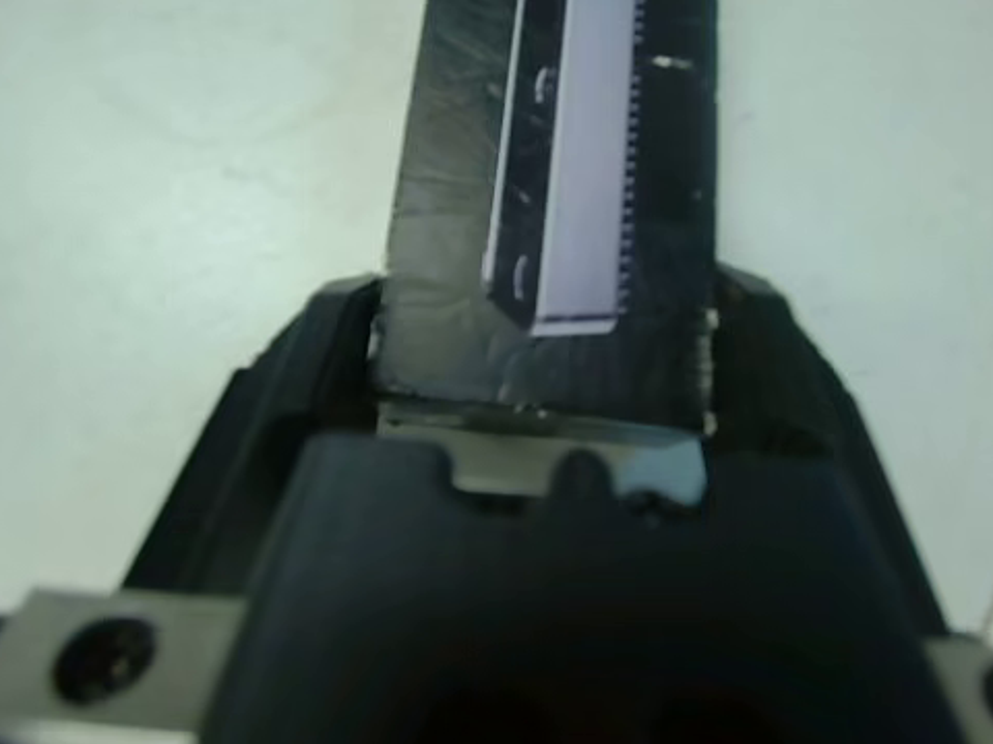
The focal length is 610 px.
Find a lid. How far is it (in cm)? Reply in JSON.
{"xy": [572, 149], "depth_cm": 10.3}
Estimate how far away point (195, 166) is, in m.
0.12
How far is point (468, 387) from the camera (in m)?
0.09
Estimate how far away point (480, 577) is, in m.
0.05
